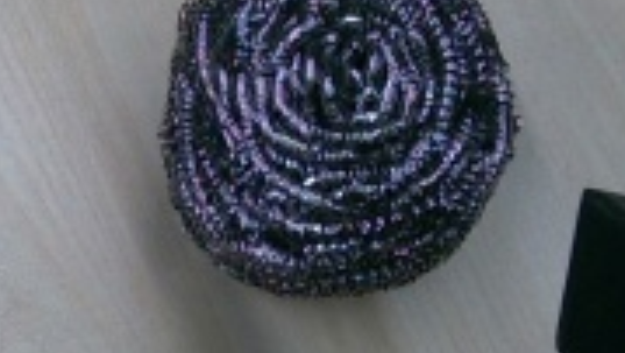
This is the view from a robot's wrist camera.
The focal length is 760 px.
In this photo, of the surface at 109,340 and the ball at 340,134, the more distant one is the surface at 109,340.
From the camera, the surface at 113,253 is more distant than the surface at 214,75 by 31 mm.
The camera is separated from the surface at 270,228 by 116 mm.
Of the surface at 71,64 and the surface at 305,12, the one farther from the camera is the surface at 71,64.
The range from the camera to the surface at 75,221 is 149 mm.
